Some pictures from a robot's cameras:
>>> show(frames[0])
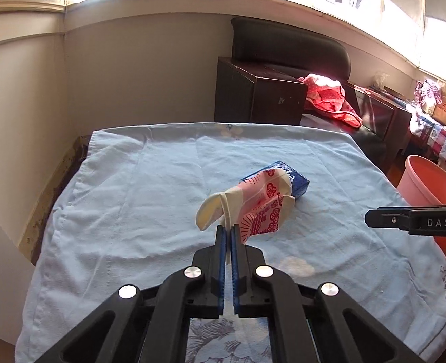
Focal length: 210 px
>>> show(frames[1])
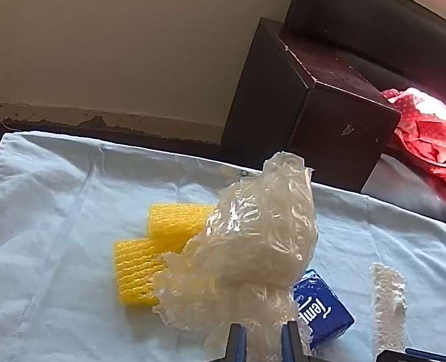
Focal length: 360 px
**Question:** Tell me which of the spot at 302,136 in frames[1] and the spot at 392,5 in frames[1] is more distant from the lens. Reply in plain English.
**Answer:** The more distant is the spot at 392,5 in frames[1].

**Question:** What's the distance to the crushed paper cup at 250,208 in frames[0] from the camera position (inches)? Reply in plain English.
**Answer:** Estimated at 5.6 inches.

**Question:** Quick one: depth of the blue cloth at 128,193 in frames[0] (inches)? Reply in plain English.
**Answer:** 9.4 inches.

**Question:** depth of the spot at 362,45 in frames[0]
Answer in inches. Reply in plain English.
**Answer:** Its depth is about 43.7 inches.

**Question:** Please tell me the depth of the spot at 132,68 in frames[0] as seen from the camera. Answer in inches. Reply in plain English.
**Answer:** 39.6 inches or so.

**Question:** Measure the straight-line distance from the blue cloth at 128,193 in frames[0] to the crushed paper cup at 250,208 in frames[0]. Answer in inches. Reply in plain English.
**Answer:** They're about 6.5 inches apart.

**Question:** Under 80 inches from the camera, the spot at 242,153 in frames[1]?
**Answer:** yes

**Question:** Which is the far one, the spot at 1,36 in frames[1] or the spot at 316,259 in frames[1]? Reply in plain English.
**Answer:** The spot at 1,36 in frames[1] is farther.

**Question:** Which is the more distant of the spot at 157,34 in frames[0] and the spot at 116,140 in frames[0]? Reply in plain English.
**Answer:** The spot at 157,34 in frames[0] is farther.

